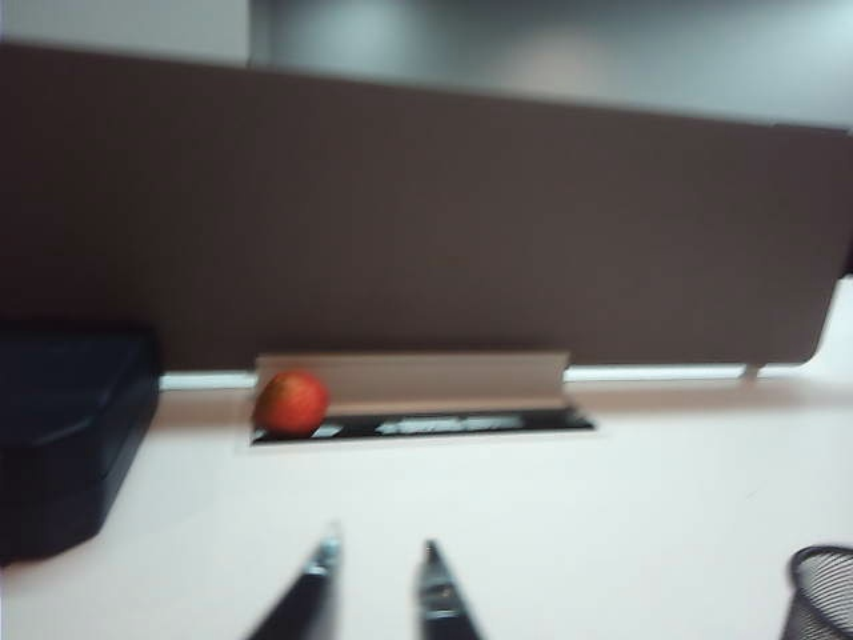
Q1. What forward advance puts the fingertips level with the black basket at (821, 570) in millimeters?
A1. Roughly 160 mm

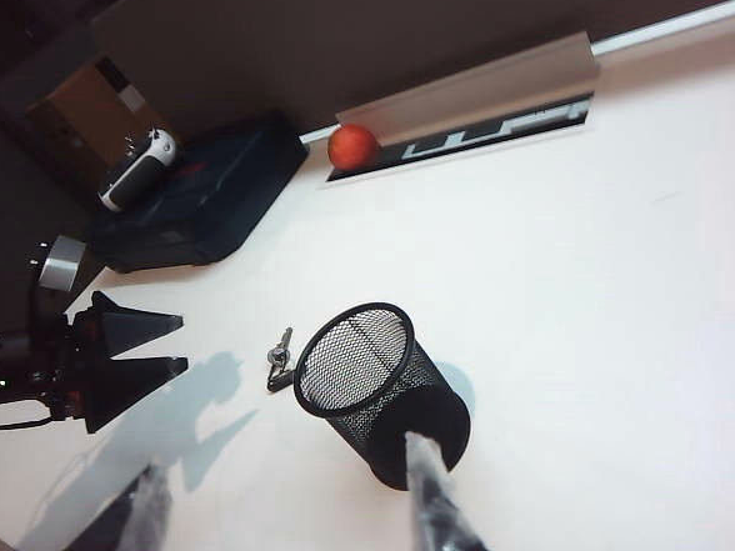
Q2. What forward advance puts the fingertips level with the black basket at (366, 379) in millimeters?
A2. Roughly 245 mm

